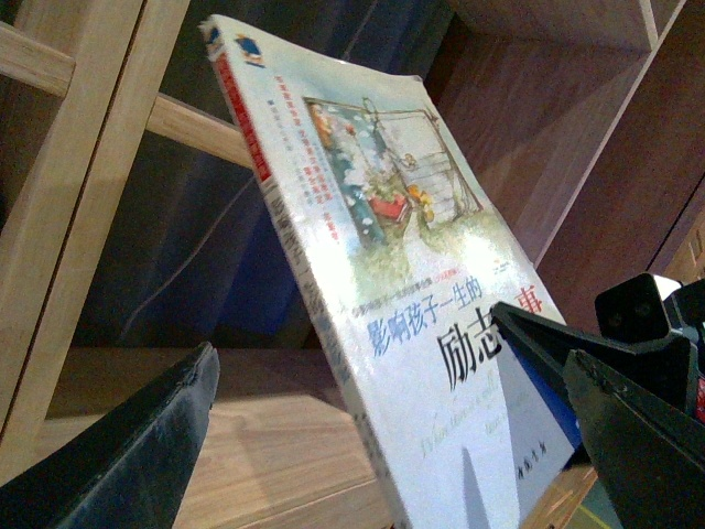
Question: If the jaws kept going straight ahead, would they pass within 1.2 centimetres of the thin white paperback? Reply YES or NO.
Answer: NO

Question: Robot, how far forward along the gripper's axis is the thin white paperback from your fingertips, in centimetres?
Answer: 8.8

